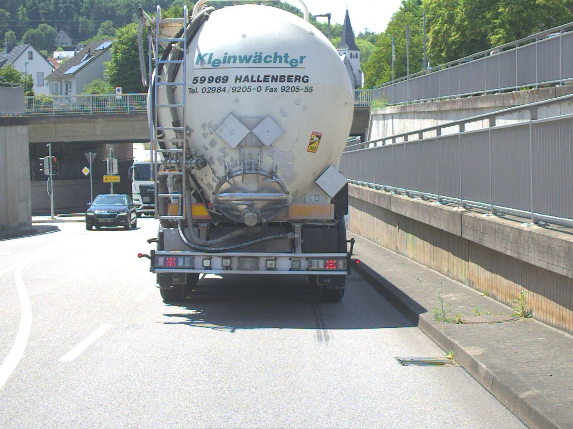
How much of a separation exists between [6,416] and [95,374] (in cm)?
191

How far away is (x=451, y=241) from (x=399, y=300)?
9.63 ft

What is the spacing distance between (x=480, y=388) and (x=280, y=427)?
2.22m

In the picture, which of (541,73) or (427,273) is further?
(541,73)

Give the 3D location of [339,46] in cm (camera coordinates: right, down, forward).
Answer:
(62, -197, 1445)

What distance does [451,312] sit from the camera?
1395 centimetres

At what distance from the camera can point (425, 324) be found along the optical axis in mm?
13944

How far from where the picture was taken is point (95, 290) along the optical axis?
61.2 ft

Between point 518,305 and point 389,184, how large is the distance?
57.8ft

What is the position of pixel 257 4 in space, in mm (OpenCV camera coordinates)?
(-341, -2450, 14357)

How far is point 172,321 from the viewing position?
14.5 m

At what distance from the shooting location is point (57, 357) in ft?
36.6

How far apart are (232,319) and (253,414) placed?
20.2 feet

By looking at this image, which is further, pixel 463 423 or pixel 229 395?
pixel 229 395

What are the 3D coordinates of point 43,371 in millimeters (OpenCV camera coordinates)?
(-2038, 1310, 10259)

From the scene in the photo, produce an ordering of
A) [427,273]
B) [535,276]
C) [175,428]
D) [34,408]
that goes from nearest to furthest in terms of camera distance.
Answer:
[175,428]
[34,408]
[535,276]
[427,273]

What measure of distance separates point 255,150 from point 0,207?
100.0 feet

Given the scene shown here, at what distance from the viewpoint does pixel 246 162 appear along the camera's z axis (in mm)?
14046

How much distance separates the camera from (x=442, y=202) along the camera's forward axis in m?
21.7

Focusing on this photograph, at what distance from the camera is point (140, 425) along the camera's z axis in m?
8.02

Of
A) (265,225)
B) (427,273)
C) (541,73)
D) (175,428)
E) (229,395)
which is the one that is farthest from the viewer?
(541,73)

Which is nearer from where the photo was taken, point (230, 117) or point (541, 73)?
point (230, 117)

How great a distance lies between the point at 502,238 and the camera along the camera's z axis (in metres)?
14.6
